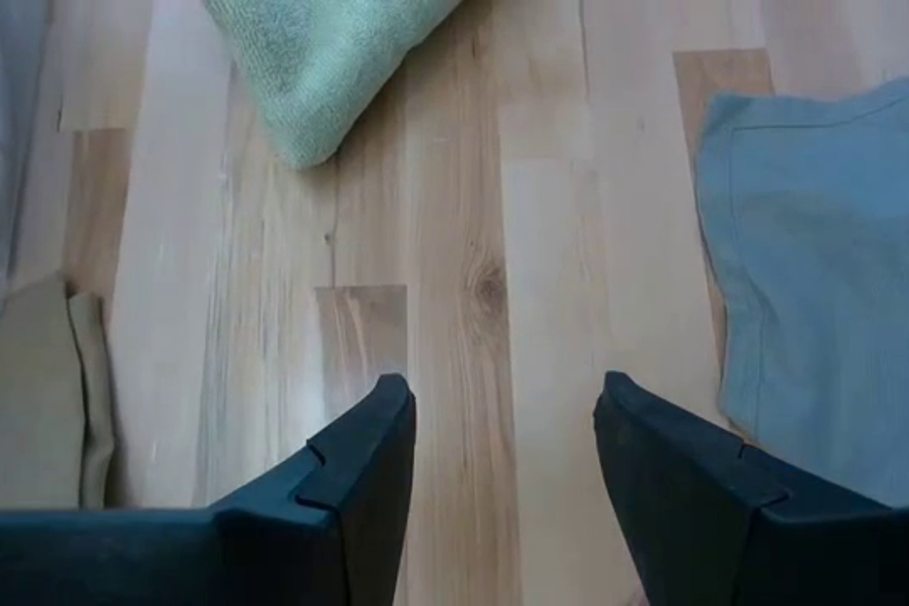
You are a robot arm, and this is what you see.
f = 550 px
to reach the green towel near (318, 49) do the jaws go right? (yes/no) no
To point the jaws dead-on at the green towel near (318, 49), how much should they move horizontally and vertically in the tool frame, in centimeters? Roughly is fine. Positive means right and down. (-7, -8)
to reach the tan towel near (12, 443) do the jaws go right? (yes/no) no
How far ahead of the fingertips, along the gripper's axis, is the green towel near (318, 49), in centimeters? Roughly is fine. 16
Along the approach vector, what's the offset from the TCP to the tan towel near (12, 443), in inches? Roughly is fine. 3
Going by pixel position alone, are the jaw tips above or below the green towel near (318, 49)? below
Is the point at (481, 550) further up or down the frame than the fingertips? down
